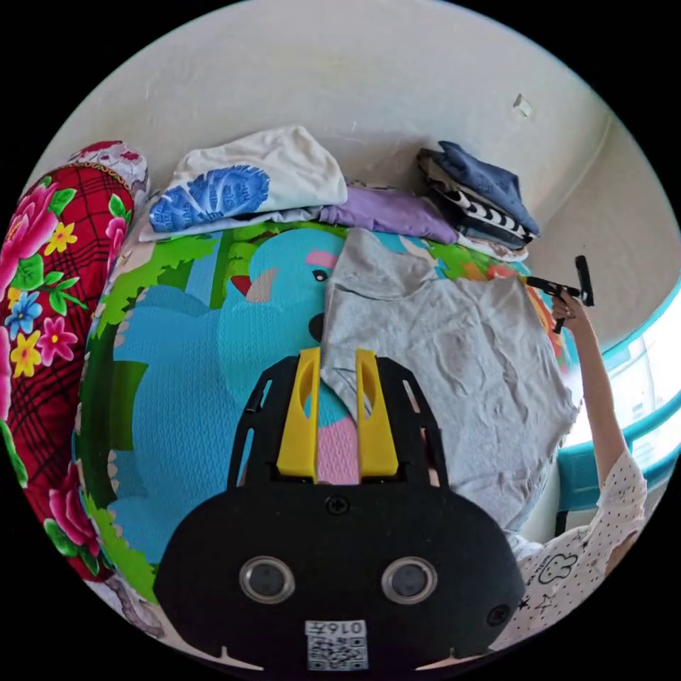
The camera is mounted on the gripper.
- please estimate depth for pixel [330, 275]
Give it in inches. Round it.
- Roughly 16in.
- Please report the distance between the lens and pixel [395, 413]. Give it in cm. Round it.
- Roughly 8cm.
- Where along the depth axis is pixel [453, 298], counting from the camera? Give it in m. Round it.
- Roughly 0.46m.
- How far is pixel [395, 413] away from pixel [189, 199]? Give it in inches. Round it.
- Roughly 22in.
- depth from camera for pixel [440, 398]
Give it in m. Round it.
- Roughly 0.32m.
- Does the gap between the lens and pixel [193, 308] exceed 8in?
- Yes.
